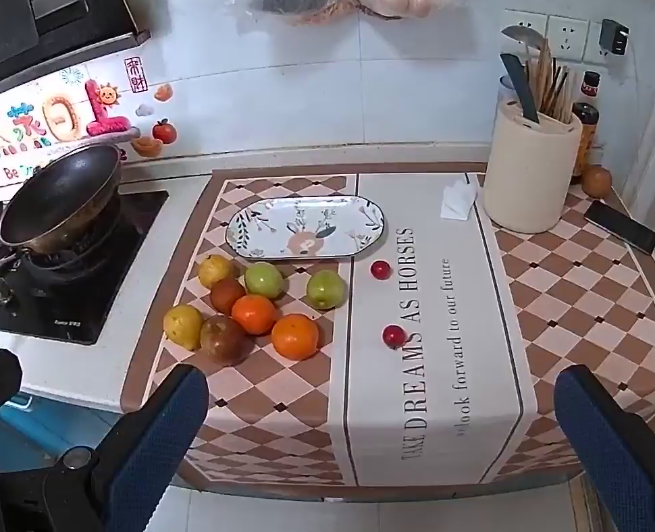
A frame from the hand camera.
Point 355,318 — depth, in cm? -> 60.8 cm
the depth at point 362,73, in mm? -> 741 mm
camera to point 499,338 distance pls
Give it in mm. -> 553 mm
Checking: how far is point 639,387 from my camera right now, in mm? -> 455 mm
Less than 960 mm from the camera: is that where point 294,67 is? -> yes
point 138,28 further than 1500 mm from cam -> no
